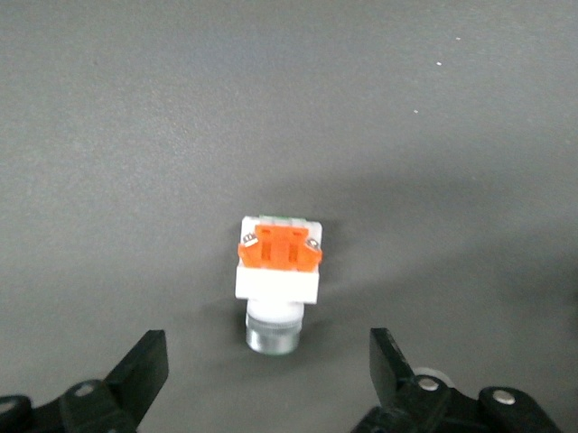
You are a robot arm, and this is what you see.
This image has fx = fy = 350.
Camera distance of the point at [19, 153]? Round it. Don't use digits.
Seventeen centimetres.
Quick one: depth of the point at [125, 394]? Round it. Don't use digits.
Twelve centimetres.
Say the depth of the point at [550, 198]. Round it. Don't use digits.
Eighteen centimetres.
